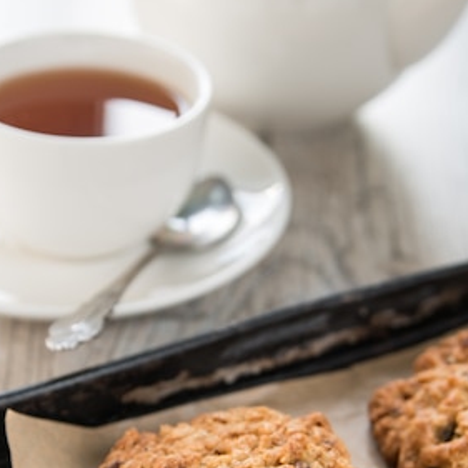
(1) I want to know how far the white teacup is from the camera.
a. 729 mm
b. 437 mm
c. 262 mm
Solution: a.
